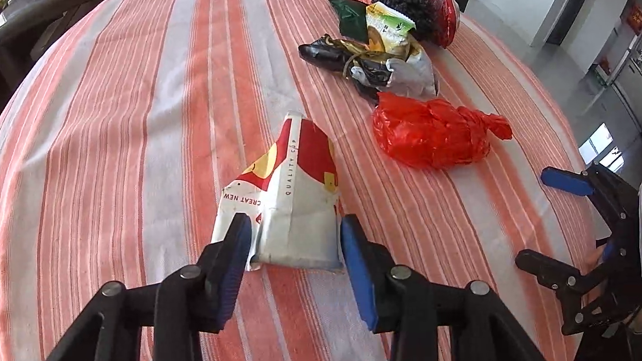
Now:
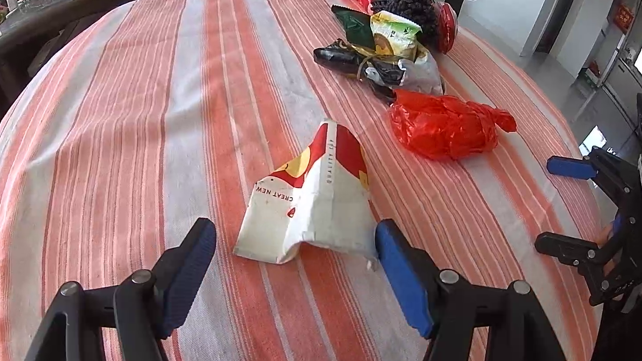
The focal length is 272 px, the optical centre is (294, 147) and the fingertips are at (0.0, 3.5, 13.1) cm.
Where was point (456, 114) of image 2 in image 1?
[443, 123]
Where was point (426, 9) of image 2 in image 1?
[422, 3]
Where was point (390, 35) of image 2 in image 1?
[383, 29]
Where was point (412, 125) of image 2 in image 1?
[392, 134]
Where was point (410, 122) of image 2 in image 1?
[391, 130]
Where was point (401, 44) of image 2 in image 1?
[393, 40]
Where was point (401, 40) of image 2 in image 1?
[393, 37]
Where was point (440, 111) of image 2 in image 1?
[425, 119]
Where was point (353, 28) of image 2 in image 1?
[348, 19]
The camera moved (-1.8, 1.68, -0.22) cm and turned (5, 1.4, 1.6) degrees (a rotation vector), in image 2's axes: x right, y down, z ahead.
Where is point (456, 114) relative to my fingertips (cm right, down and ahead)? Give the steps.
Same point in image 1: (443, 123)
Lens distortion: large, but it has little effect on this depth
With the camera's turn undone = (443, 123) rotated by (-5, -1.4, -1.6) degrees = (433, 143)
Parallax in y = 143 - 114 = 29 px
Pixels from centre = 143 - 147 = -4 px
Depth = (focal length * move down - pixels from centre * move ahead) / parallax = (272 * 1.68 - (-4) * (-0.22)) / 29 = (456.96 - 0.88) / 29 = 456.08 / 29 = 15.7 cm
Right of the camera: about 10.8 cm
Down from the camera: about -2.2 cm
From the fingertips = (right, down, depth) - fingertips = (10.8, -2.2, 15.7) - (0.0, 3.5, 13.1) = (10.8, -5.7, 2.6) cm
If I closed now, would that point be between the fingertips? no
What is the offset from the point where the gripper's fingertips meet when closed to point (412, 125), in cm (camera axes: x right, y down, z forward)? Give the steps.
Same point in image 1: (392, 134)
Lens distortion: small
With the camera's turn undone = (392, 134) rotated by (-5, -1.4, -1.6) degrees = (384, 155)
Parallax in y = 155 - 125 = 30 px
Pixels from centre = 155 - 147 = 8 px
Depth = (focal length * move down - pixels from centre * move ahead) / parallax = (272 * 1.68 - 8 * (-0.22)) / 30 = (456.96 - (-1.76)) / 30 = 458.72 / 30 = 15.3 cm
Right of the camera: about 7.2 cm
Down from the camera: about -1.3 cm
From the fingertips = (right, down, depth) - fingertips = (7.2, -1.3, 15.3) - (0.0, 3.5, 13.1) = (7.2, -4.8, 2.2) cm
If I closed now, would that point be between the fingertips? no
